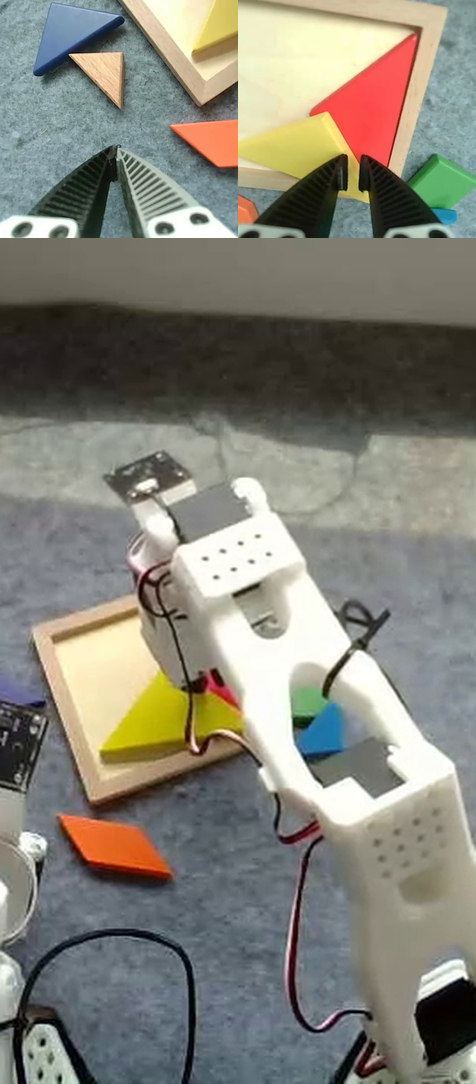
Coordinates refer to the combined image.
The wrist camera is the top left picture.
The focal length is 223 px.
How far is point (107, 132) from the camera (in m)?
0.14
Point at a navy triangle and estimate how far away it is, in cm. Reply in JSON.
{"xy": [72, 32], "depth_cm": 13.7}
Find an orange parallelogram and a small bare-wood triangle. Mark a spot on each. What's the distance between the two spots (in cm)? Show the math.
Orange parallelogram: pixel (233, 141), depth ≈ 11.9 cm
Small bare-wood triangle: pixel (101, 72), depth ≈ 13.3 cm
Difference across the image ≈ 8.2 cm
Depth difference = 13.3 − 11.9 = 1.4 cm
Straight-line distance = √(difference across the image² + depth difference²) = √(8.2² + 1.4²) = 8.3 cm
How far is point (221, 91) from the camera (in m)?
0.12
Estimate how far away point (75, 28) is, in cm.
13.7
